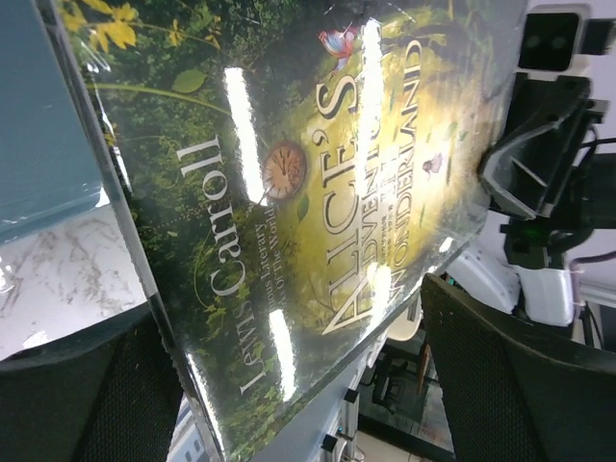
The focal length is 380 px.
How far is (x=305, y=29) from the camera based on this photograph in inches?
3.68

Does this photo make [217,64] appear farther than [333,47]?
No

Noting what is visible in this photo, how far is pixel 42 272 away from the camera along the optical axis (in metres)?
0.179

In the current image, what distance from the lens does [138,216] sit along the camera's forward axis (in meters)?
0.075

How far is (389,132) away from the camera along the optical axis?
5.43 inches

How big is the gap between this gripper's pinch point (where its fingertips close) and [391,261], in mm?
41

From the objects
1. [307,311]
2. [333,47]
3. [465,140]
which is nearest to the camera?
[333,47]

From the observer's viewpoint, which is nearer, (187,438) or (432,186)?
(432,186)

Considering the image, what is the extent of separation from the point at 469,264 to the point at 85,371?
19.57 inches

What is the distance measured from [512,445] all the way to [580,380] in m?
0.029

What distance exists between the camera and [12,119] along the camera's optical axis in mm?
154

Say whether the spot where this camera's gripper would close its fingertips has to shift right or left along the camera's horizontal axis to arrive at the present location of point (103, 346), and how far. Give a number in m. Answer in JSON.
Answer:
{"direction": "left", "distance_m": 0.043}

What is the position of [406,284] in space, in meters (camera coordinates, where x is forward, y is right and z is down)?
(0.186, 0.046, 0.026)

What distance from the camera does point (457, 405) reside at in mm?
101

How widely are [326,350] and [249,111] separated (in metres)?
0.096

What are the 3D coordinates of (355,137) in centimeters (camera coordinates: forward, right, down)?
(12.3, 1.4, -3.1)

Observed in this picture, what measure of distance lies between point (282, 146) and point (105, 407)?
0.072m

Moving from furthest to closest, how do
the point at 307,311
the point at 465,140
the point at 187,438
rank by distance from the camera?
the point at 187,438 → the point at 465,140 → the point at 307,311

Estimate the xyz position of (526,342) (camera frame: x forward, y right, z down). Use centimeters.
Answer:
(7.9, 4.5, 2.3)

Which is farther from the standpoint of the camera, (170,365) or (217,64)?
(170,365)

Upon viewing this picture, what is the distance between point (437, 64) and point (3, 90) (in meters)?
0.174

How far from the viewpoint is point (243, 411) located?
0.391 ft

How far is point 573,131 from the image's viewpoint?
0.828 ft

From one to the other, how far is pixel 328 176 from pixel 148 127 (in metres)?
0.059

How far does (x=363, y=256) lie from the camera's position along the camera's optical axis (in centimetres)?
14.7

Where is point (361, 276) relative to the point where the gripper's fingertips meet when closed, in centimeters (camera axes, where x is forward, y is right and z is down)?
(0.1, 2.1, -0.1)

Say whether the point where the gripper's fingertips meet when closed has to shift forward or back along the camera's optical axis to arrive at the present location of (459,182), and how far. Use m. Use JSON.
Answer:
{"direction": "forward", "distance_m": 0.053}
